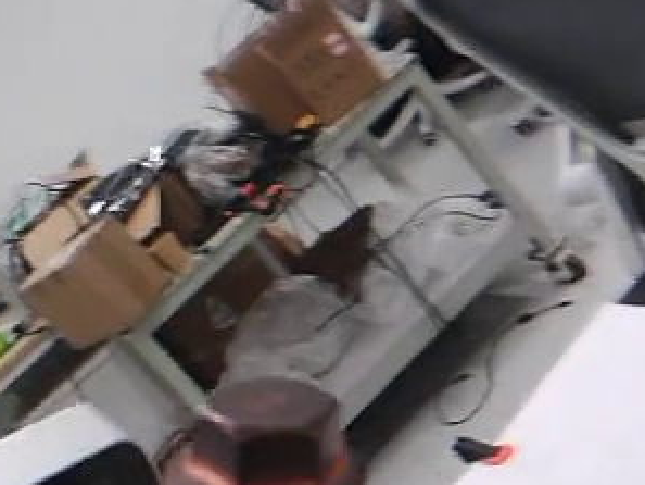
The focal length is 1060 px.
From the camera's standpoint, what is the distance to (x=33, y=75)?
3.209 metres

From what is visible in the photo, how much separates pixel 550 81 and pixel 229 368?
1.279 meters

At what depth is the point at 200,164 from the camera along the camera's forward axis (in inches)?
89.19

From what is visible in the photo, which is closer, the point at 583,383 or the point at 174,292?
the point at 583,383

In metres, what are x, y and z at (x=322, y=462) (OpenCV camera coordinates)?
(0.000, 0.020, 0.097)

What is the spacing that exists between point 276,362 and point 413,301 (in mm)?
336

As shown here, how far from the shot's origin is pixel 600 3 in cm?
120.8

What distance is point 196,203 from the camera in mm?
2262

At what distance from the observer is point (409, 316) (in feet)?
7.735

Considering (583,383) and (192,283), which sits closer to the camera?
(583,383)

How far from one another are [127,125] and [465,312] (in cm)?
132.3

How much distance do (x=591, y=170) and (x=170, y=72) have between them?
212.1 cm

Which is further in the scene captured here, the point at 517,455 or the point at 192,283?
the point at 192,283

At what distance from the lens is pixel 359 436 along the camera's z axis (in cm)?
243.9

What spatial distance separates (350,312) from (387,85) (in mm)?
523

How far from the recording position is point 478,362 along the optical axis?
2.359m

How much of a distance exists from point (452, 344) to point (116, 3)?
1608mm

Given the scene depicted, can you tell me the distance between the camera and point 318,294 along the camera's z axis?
2498mm

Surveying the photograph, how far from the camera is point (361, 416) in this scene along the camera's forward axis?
2.483m

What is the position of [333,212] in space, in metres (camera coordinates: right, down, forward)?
(0.029, -0.081, 2.871)

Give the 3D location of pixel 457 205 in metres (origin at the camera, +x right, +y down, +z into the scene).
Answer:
(0.318, -0.087, 2.557)
